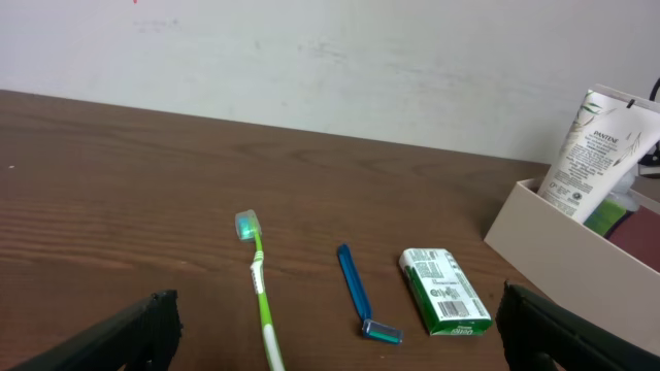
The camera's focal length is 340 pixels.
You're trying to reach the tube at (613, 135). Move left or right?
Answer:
From what I can see, right.
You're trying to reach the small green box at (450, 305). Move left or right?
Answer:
From what I can see, right.
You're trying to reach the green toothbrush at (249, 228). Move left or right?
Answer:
From what I can see, left.
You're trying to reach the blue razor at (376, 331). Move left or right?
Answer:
From what I can see, right.
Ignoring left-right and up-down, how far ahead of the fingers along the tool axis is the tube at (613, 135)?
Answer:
226 millimetres in the pointing direction.
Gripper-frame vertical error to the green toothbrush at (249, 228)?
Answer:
You'd move 118 millimetres down.
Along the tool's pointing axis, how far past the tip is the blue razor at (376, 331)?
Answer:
123 millimetres along the approach axis.
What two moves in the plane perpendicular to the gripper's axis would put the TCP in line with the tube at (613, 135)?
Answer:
Shift 259 millimetres right and 20 millimetres down.
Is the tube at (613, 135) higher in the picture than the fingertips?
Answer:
Yes.
